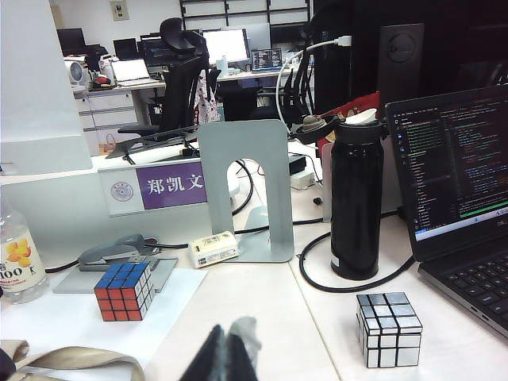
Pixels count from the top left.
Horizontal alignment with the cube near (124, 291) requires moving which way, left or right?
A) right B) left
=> B)
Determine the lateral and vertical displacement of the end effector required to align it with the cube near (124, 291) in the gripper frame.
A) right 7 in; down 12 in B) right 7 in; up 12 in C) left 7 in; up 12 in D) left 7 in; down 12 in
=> D)
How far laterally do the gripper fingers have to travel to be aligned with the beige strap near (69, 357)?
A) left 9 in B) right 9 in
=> A)
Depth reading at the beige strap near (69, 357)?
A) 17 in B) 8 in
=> A)
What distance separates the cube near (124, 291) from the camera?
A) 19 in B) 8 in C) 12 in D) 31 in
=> A)
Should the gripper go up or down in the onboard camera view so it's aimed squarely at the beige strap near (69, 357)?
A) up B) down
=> B)
